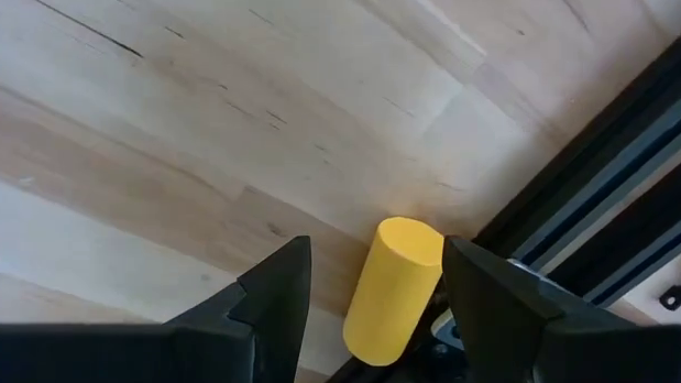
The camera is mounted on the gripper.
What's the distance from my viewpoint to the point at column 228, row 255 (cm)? 15.0 cm.
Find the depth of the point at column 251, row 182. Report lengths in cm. 13.4 cm.
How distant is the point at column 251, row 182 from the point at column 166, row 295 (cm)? 7.0 cm.
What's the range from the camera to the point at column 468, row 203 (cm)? 15.4 cm.
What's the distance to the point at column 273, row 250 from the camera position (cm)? 15.2 cm.
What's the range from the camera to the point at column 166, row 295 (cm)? 15.7 cm.
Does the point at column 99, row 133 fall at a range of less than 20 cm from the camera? Yes.
